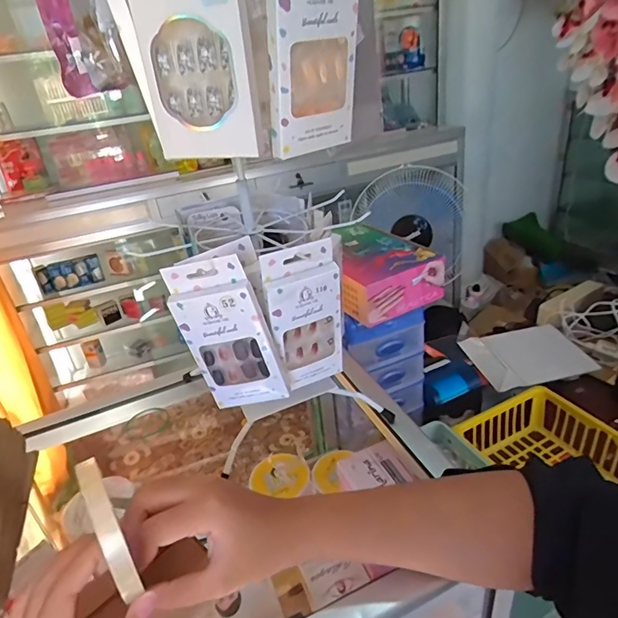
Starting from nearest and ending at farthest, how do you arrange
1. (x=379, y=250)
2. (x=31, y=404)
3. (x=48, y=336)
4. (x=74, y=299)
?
(x=379, y=250) < (x=31, y=404) < (x=74, y=299) < (x=48, y=336)

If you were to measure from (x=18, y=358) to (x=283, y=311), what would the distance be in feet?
4.857

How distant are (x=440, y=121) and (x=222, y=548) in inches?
84.18

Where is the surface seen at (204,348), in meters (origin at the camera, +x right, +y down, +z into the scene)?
(-0.090, 0.034, 0.405)

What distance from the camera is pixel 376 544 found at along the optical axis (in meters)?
0.363

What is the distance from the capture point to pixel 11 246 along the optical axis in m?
1.715

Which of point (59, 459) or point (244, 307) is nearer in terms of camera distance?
point (244, 307)

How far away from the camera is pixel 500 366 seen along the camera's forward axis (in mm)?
838

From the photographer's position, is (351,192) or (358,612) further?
(351,192)

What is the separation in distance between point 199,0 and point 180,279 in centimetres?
19.2

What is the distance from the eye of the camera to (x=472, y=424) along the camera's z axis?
2.408 feet

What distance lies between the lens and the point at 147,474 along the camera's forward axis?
6.077 feet

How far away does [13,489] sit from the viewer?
0.465 metres

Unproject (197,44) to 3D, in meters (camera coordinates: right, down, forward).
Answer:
(-0.069, -0.163, 0.290)

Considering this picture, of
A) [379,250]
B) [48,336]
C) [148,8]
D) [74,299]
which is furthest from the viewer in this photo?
[48,336]

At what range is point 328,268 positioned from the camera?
1.342 ft

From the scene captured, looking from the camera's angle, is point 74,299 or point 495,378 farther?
point 74,299

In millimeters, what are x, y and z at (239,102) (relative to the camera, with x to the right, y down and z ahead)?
(-43, -130, 296)

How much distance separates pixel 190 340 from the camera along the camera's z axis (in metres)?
0.395

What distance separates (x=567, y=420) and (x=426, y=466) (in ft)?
1.344

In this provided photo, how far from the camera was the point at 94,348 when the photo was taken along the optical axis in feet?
6.179

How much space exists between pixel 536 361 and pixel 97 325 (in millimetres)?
1566

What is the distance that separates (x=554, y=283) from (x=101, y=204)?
2.153m
